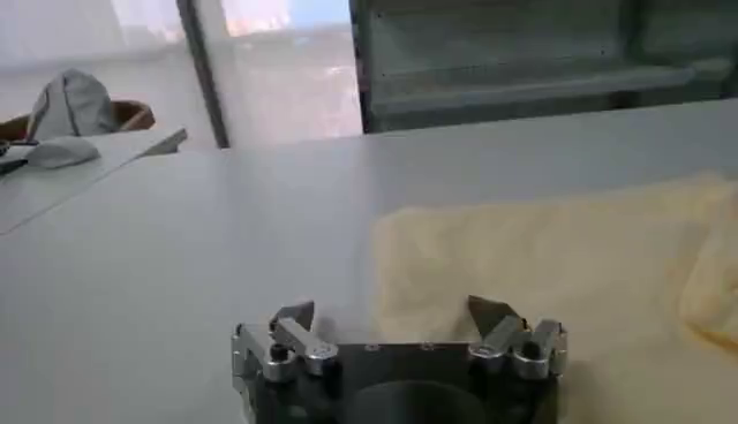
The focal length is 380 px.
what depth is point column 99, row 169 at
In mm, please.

Maybe 564 millimetres.

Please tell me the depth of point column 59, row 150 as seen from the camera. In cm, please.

It's roughly 61.1 centimetres from the lens.

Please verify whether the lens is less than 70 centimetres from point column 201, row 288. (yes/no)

yes

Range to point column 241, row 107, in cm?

It's 169.5 centimetres away.

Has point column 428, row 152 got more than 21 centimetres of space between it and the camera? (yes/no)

yes

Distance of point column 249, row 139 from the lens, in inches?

I'd estimate 69.5 inches.

